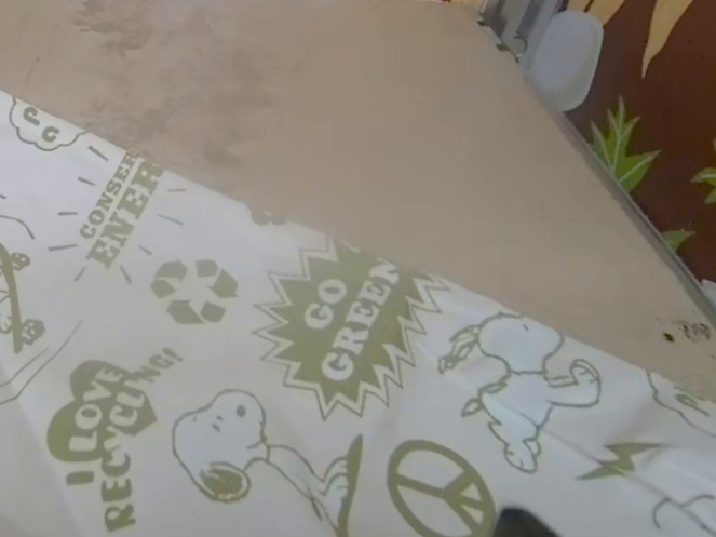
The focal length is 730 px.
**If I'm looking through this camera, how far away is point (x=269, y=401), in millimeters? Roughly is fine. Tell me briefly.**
246 mm from the camera.

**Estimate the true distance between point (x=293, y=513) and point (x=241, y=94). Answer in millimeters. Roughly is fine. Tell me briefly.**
Estimated: 209 mm.

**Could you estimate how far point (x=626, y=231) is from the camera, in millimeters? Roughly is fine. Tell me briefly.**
I'd say 378 mm.

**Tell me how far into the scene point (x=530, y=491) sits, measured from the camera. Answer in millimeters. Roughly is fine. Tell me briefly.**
Around 266 mm.

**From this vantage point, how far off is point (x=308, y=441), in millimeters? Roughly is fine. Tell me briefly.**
About 242 mm.

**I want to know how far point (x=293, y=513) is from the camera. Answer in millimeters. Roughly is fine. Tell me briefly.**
Its depth is about 221 mm.

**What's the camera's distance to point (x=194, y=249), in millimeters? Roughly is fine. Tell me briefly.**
About 285 mm.

